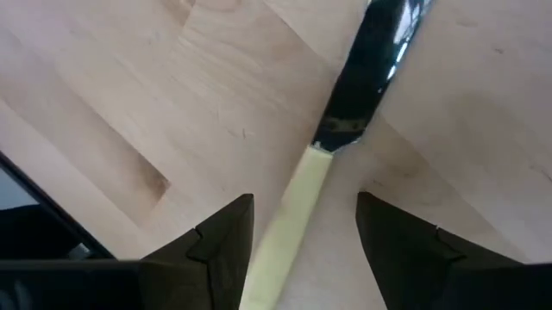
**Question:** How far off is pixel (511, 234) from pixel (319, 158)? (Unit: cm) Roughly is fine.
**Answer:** ~7 cm

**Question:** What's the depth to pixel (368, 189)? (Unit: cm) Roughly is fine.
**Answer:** That's 10 cm.

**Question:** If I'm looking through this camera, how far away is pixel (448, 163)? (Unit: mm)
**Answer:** It's about 87 mm away.

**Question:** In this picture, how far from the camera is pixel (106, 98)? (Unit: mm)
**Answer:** About 124 mm from the camera.

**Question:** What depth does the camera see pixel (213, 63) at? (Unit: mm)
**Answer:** The depth is 99 mm.

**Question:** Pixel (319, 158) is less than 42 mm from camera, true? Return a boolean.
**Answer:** false

